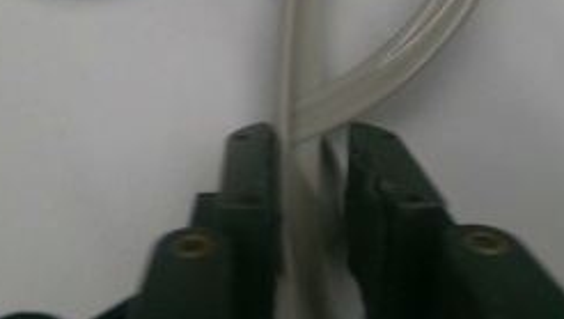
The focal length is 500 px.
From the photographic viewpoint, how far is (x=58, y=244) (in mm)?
109

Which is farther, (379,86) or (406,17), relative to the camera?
(406,17)

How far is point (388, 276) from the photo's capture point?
7.4 cm

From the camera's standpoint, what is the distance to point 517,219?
0.367 ft

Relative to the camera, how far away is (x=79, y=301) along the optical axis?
4.21 inches

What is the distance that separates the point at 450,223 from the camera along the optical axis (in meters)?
0.072

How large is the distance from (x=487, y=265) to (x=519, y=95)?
0.226ft

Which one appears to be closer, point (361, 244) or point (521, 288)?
point (521, 288)

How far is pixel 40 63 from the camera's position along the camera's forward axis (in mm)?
118

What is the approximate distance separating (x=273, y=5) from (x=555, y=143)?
0.074 meters

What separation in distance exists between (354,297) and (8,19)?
10.5 centimetres

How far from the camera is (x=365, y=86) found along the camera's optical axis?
0.095 metres

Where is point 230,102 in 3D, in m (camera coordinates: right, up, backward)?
(-0.012, 0.014, -0.117)

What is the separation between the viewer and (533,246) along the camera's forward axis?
111mm

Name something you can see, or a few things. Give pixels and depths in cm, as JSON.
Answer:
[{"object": "thin bar", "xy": [292, 76], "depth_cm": 9.8}]

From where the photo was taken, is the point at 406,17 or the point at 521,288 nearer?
the point at 521,288

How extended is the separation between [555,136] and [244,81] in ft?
0.241

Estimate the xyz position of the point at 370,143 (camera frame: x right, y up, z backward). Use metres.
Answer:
(0.015, 0.003, -0.088)
